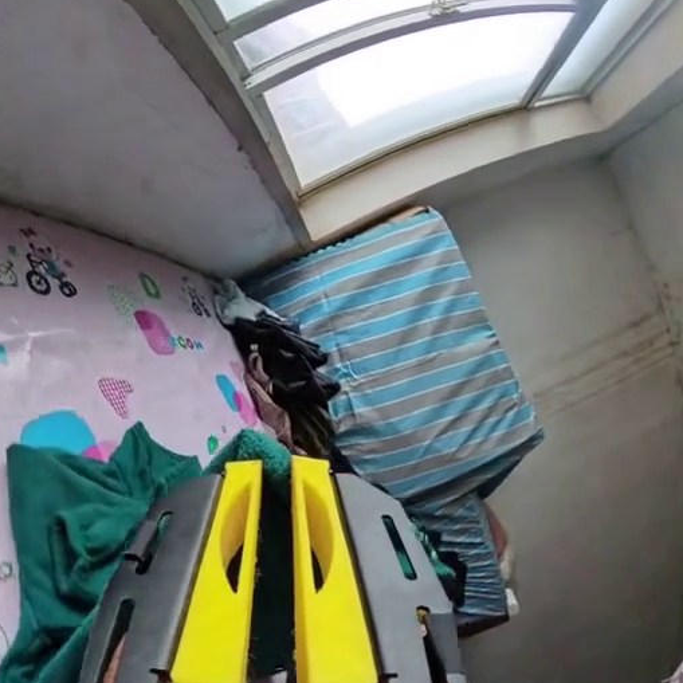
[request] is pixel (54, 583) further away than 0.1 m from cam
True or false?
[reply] true
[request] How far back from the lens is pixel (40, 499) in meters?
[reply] 0.32
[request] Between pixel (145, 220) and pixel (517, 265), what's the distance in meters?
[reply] 2.16
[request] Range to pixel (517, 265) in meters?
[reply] 2.37
